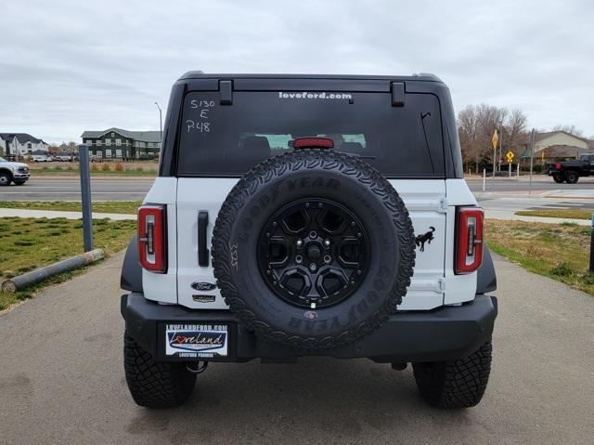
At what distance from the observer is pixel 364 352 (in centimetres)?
269

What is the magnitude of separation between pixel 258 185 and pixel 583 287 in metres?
5.75

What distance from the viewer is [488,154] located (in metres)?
72.6

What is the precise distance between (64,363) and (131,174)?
40.1 metres

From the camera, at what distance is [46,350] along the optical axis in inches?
172

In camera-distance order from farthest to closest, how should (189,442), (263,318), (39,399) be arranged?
(39,399) → (189,442) → (263,318)

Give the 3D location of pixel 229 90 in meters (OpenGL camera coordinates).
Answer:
(-0.37, 0.73, -2.94)

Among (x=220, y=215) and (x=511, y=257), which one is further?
(x=511, y=257)

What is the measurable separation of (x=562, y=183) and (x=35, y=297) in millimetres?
38127

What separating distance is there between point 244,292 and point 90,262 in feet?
20.0

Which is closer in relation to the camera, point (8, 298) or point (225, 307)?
point (225, 307)

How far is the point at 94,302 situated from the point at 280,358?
3806mm

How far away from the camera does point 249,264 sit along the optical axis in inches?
98.2

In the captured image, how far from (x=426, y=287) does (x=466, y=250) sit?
29 centimetres

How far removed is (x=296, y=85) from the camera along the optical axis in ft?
9.75

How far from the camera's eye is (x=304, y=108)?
301cm

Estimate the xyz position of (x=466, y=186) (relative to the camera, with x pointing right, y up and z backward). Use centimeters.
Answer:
(94, 20, -294)

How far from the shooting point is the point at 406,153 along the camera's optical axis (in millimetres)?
2961

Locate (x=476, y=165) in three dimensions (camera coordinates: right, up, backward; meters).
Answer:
(24.52, 7.73, -72.19)

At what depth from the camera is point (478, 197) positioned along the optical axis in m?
23.4

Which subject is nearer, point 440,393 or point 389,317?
point 389,317

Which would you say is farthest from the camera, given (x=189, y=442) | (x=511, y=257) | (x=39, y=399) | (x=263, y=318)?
(x=511, y=257)

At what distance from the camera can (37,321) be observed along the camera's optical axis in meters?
5.08
